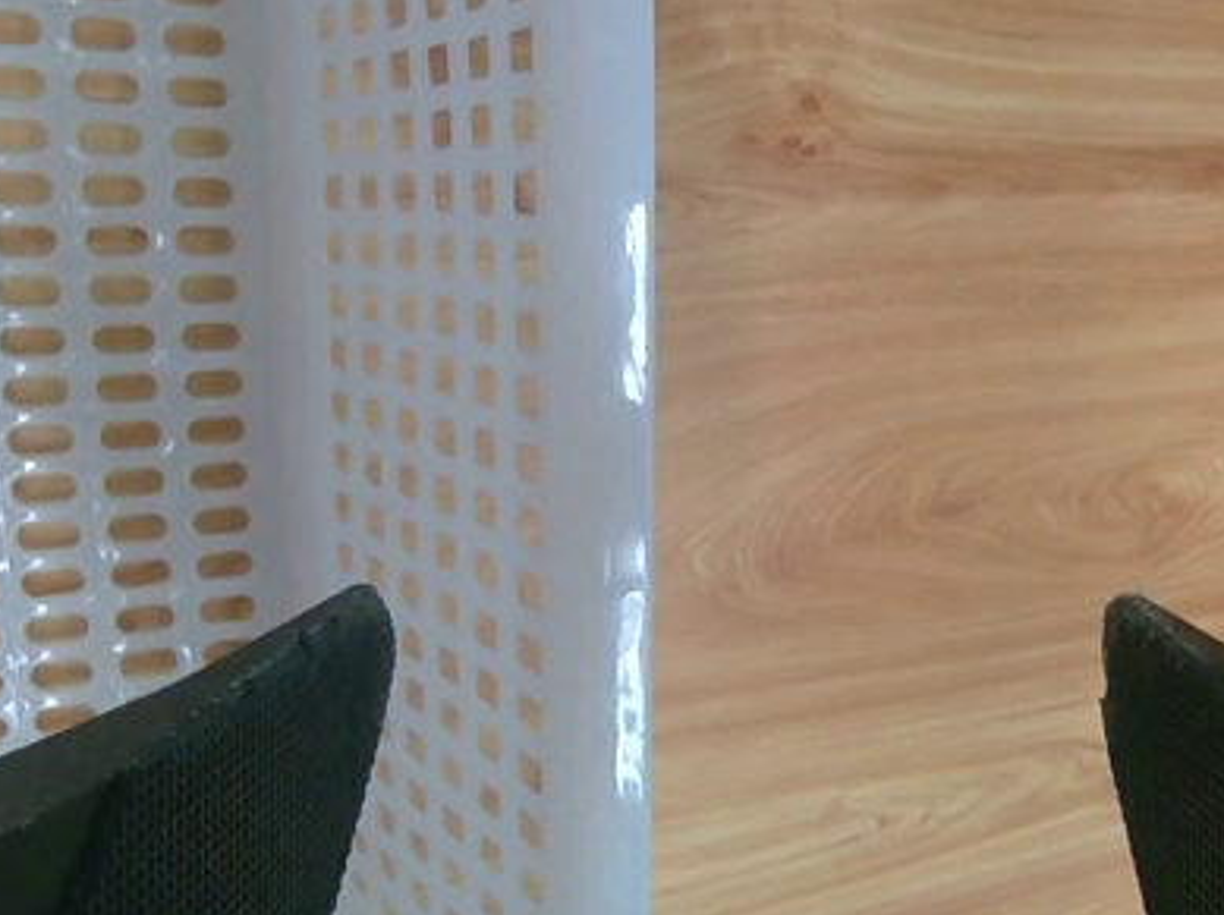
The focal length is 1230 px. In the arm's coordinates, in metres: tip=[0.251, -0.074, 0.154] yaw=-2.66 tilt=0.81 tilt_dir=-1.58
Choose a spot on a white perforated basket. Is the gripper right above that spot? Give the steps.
White perforated basket: pixel (187, 70)
Spot straight below the gripper: (628, 552)
Gap right in the image ≈ -0.052 m
Gap up in the image ≈ 0.079 m
Image right, in the arm's axes = (cos(yaw), sin(yaw)) = (cos(-2.66), sin(-2.66)) = (-0.886, -0.463)
Image up, in the arm's axes = (-sin(yaw), cos(yaw)) = (0.463, -0.886)
Move = gap right × image right + gap up × image up = -0.052 × (-0.886, -0.463) + 0.079 × (0.463, -0.886) = (0.083, -0.046) m
Goal = tip + move = (0.251, -0.074) + (0.083, -0.046) = (0.334, -0.120) m
Length of the move = √(0.083² + (-0.046)²) = 0.095 m
Lined up (within 0.02 m)? 0.095 ≥ 0.02, so no
